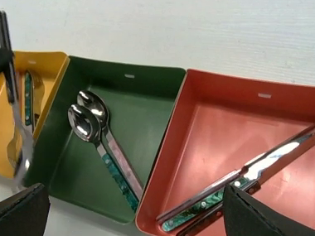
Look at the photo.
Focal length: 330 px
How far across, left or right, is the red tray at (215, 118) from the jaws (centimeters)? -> 9 centimeters to the right.
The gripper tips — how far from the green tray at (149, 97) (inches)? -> Around 13 inches.
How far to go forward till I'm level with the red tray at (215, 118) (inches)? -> Around 9 inches.
